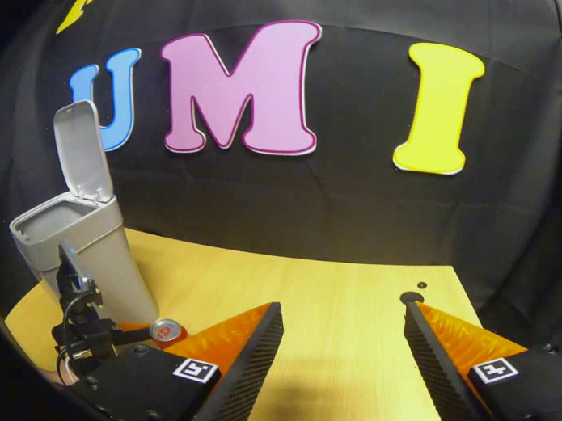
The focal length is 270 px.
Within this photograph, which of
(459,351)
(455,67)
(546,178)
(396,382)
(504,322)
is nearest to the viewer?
(459,351)

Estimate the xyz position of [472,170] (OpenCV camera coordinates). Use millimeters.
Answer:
(408, -97, 435)

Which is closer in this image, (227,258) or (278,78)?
(278,78)

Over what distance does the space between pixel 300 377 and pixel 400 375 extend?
0.555ft

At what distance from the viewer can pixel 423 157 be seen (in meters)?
0.45

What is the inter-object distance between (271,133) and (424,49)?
0.36m

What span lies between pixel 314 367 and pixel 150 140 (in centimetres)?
64.9

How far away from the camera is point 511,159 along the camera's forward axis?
392 mm

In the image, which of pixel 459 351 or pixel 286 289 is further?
pixel 286 289

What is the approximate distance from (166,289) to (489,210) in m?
0.82

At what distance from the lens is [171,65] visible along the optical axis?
1.455 ft

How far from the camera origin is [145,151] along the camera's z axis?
0.58 meters

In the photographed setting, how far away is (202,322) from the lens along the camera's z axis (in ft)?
1.53

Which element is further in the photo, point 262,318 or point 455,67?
point 455,67

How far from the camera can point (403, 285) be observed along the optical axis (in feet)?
1.78

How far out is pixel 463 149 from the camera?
1.370 feet

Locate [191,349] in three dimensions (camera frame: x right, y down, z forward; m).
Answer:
(-0.045, 0.070, 0.096)

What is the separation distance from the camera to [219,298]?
0.54 meters

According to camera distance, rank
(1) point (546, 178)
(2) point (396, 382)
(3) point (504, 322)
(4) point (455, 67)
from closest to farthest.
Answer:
(2) point (396, 382) < (4) point (455, 67) < (1) point (546, 178) < (3) point (504, 322)

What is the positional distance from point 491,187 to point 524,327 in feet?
1.59

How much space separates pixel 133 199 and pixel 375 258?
2.361ft

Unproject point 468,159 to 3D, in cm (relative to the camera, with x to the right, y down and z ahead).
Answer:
(38.9, -12.2, 42.6)

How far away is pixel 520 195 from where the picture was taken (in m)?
0.42
